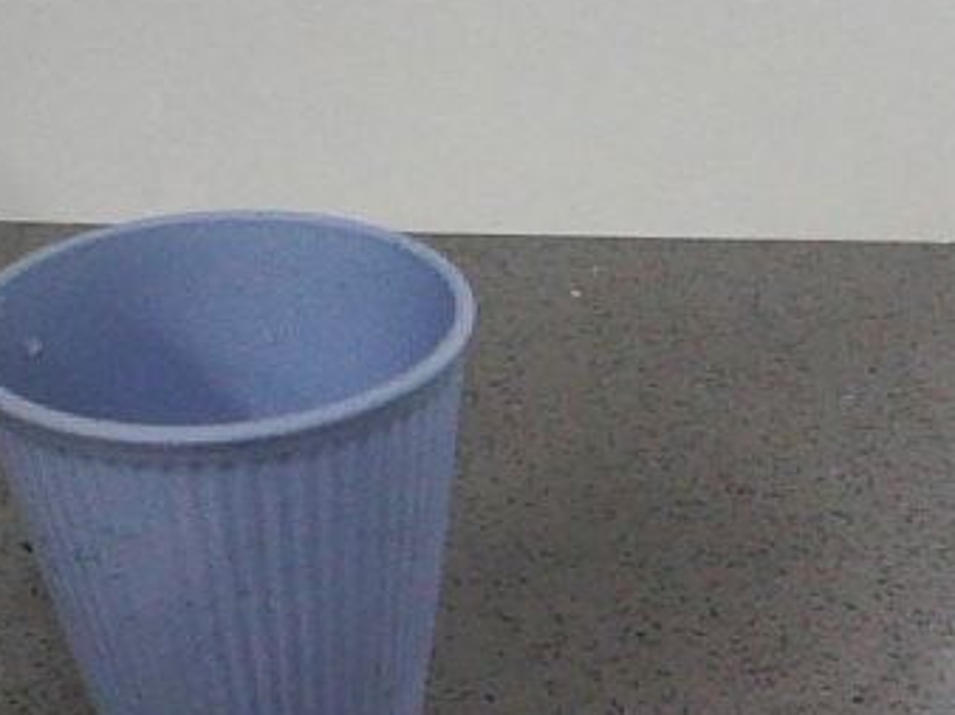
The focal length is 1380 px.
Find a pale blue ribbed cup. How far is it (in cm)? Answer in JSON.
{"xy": [221, 394], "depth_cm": 27.4}
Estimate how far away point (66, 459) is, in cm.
20.1
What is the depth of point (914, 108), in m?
0.49
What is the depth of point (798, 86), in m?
0.49
